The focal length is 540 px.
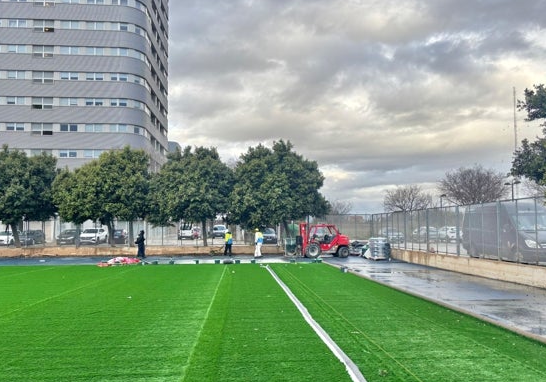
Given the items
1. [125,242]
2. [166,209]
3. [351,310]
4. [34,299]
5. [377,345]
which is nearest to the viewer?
[377,345]

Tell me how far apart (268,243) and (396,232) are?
39.1 feet

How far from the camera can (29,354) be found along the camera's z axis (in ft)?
25.0

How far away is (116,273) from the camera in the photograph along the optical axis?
72.4ft

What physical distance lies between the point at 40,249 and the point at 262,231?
591 inches

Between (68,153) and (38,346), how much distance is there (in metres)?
62.1

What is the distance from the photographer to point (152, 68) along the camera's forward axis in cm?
7614

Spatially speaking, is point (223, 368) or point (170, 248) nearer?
point (223, 368)

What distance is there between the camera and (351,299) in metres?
13.4

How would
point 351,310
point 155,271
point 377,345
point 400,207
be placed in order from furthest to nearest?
point 400,207 → point 155,271 → point 351,310 → point 377,345

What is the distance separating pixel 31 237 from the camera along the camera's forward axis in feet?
126

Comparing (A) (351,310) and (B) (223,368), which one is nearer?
(B) (223,368)

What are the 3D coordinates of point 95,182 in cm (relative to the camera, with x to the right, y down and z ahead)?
(-1162, -56, 3534)

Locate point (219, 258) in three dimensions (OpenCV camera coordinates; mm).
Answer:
(-3215, 4058, 32464)

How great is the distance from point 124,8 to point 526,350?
6830 cm

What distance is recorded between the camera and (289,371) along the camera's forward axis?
6624 millimetres

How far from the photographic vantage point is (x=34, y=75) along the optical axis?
65.8m

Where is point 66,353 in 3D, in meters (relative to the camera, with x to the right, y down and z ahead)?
(-2.93, 2.31, 7.68)

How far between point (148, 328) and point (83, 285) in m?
8.59

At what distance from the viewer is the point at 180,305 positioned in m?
12.5

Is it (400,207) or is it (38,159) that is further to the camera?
(400,207)

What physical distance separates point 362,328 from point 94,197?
95.0 feet

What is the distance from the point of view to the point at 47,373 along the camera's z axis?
6624 mm
